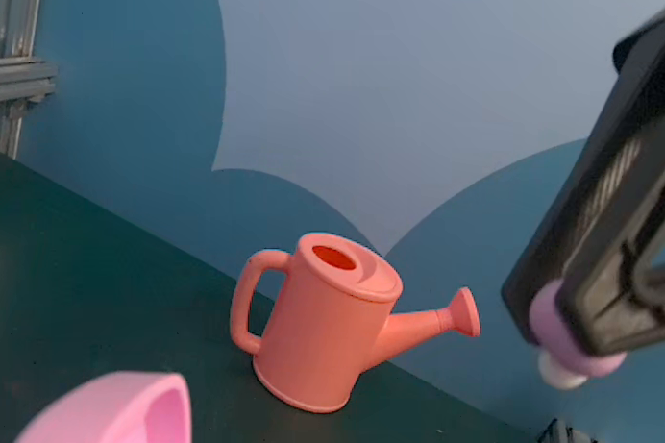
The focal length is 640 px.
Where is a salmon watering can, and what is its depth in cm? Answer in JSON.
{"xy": [332, 333], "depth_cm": 50.3}
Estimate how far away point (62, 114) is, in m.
0.700
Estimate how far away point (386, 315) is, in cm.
50.7
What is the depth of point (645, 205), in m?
0.126
